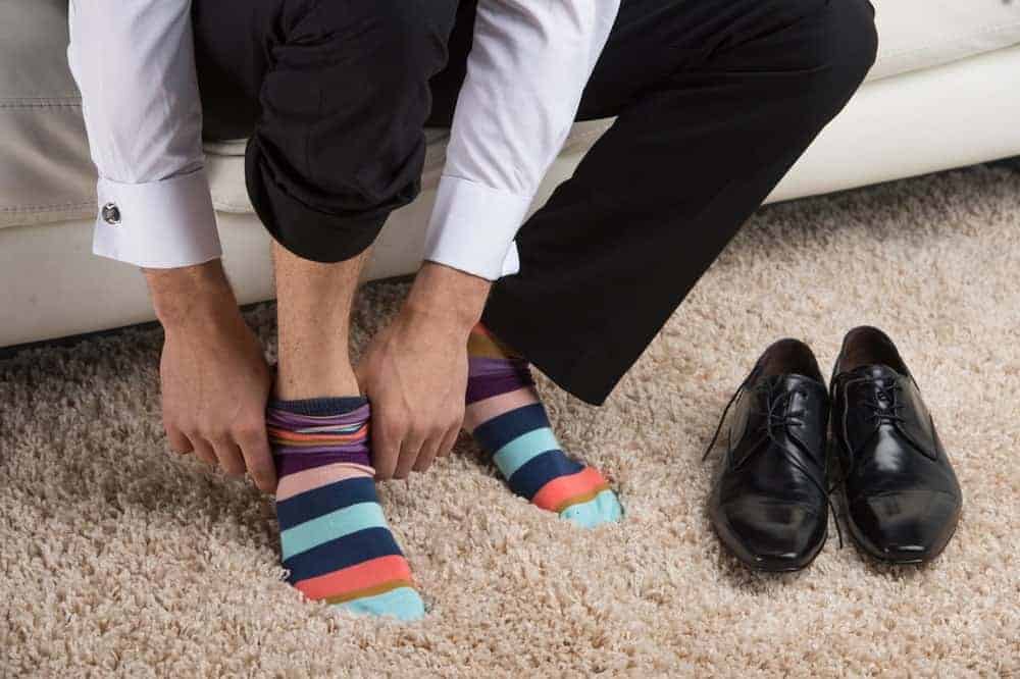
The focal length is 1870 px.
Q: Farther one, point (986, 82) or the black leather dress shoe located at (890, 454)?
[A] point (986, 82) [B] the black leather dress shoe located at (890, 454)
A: A
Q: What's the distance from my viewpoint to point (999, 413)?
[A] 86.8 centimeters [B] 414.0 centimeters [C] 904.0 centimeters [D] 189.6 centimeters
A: D
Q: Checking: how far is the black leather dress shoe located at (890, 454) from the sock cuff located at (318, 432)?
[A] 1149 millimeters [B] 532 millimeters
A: B
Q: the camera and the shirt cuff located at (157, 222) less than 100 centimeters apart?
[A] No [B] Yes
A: A
